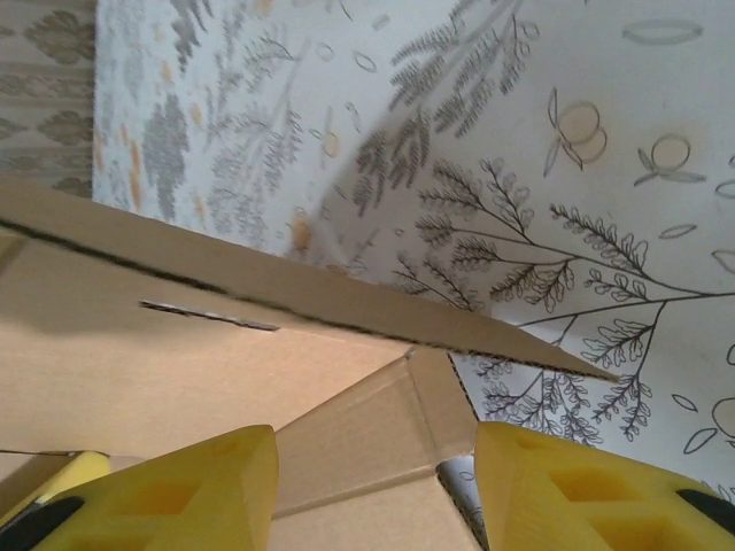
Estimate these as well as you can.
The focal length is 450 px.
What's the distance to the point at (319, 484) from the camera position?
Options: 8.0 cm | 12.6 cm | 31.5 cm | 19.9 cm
19.9 cm
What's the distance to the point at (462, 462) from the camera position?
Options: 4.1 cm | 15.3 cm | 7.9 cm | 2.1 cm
15.3 cm
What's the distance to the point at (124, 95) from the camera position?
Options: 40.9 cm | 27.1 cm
40.9 cm
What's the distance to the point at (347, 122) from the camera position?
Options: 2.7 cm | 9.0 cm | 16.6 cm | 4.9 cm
16.6 cm
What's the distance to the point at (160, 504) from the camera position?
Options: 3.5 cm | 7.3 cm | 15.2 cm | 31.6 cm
7.3 cm
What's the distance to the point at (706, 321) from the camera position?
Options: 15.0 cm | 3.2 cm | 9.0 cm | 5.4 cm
9.0 cm
